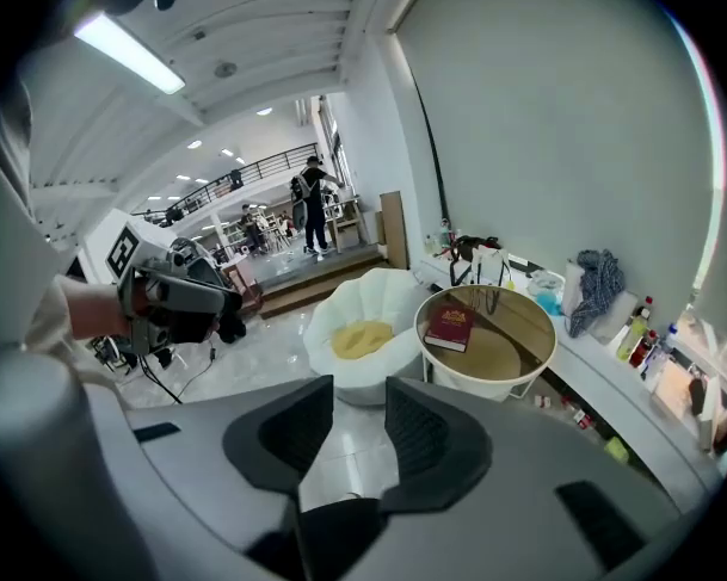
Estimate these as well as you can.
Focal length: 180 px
Prompt: If you measured straight from the book at (449, 328) to point (398, 291) with a ruler, what would you get? Tell me briefly.
Response: The distance separating the book at (449, 328) and point (398, 291) is roughly 0.56 metres.

Prompt: Roughly how much farther back than the book at (449, 328) is point (398, 291)? Tell me briefly.
Response: Depth-wise, point (398, 291) exceeds the book at (449, 328) by 0.54 metres.

Prompt: Tell me how far it is between point (416, 177) and point (493, 280). Tell me briefly.
Response: From point (416, 177) to point (493, 280) it is 1.09 metres.

Prompt: Quick one: depth of point (493, 280)? Tell me briefly.
Response: From the viewpoint of this photo, point (493, 280) is 0.99 metres away.

Prompt: What depth does the camera see point (350, 248) at? Tell me briefly.
Response: Seen from the camera, point (350, 248) lies at a depth of 3.12 metres.

Prompt: What's farther from the viewpoint: point (429, 149) or point (410, 319)? Tell me briefly.
Response: For point (429, 149) versus point (410, 319), the deeper object is point (429, 149).

Prompt: Point (308, 290): less than 4.1 metres from camera? Answer yes or no.
Response: Yes

